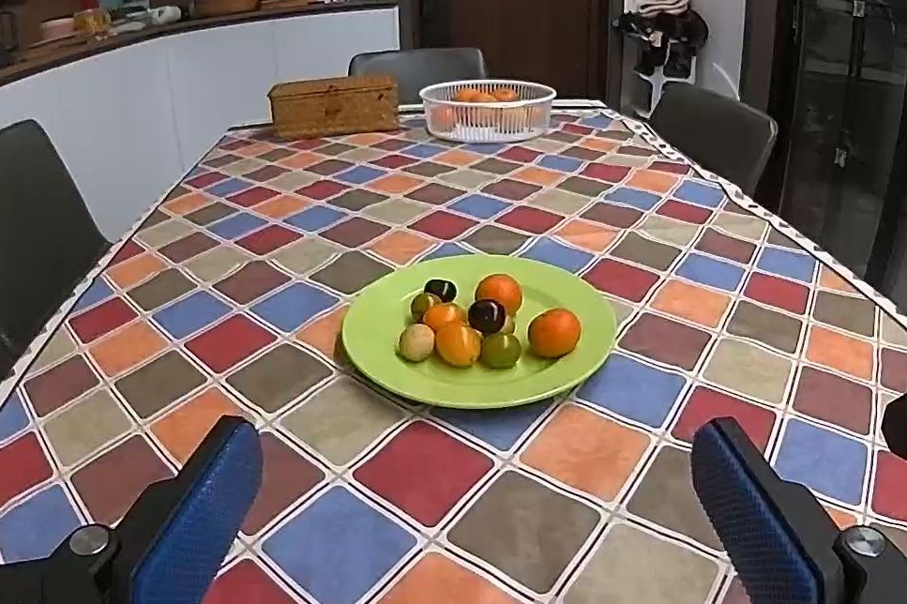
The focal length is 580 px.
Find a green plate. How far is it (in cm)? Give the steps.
Location: (376, 319)
Endpoints: (342, 331), (615, 331)
Size in pixels = 615 - 342 = 273 px
Actual size ≈ 21.9 cm
Distance = focal length · actual size / size in pixels = 580 · 21.9 / 273 = 46.5 cm
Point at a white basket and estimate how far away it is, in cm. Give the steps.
Location: (454, 119)
Endpoints: (424, 110), (550, 110)
Size in pixels = 550 - 424 = 126 px
Actual size ≈ 23.4 cm
Distance = focal length · actual size / size in pixels = 580 · 23.4 / 126 = 107.7 cm
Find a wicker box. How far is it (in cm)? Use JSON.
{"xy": [350, 102], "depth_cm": 108.0}
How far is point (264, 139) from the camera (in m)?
1.11
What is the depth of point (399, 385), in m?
0.39
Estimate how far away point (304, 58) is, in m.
1.99
